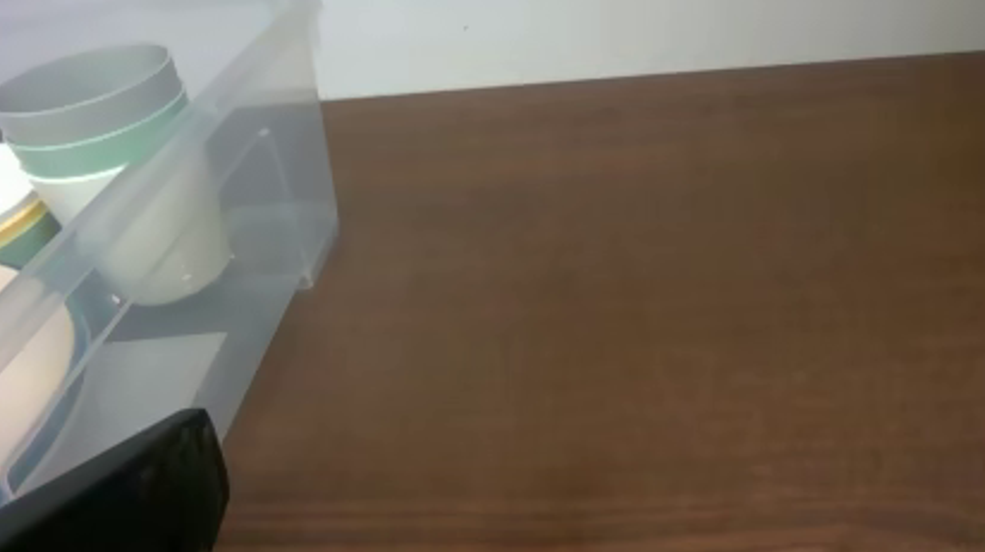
Determine the axial distance between the fingertips and the white cup.
Answer:
151 millimetres
Operator check: the container at pixel <173, 357> left or right of TCP?
Answer:
Left
Does the end effector need a leftward or rightward shift to align with the white cup?
Answer:
Left
What's the along-axis gap between the gripper tips and the container at pixel <173, 357>?
Answer:
154 millimetres
